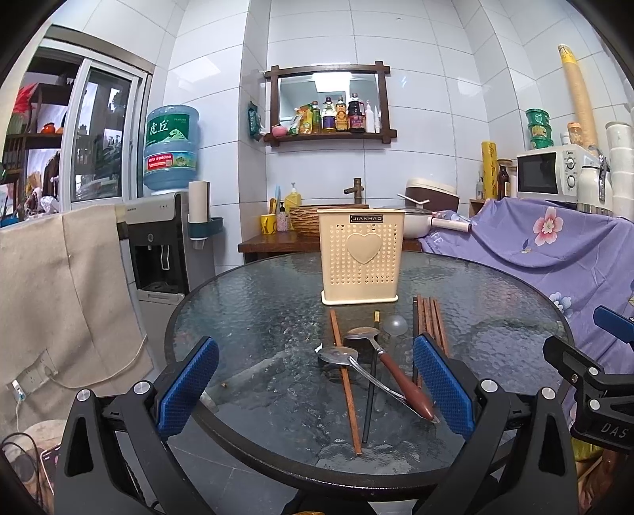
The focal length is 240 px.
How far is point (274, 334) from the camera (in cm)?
32.4
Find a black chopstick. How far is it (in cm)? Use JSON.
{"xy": [368, 412], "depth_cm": 18.4}
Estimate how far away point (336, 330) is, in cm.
31.7
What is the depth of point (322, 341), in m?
0.307
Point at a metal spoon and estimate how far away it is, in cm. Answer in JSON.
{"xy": [337, 353], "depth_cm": 25.3}
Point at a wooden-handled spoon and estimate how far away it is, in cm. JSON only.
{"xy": [397, 372], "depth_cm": 21.0}
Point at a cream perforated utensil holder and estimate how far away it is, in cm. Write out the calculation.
Location: (362, 261)
Opposite edges: (321, 256), (400, 256)
Size in pixels = 400 - 321 = 79 px
Physical size ≈ 13.0 cm
Depth = focal length · physical size / size in pixels = 240 · 13.0 / 79 = 39.5 cm
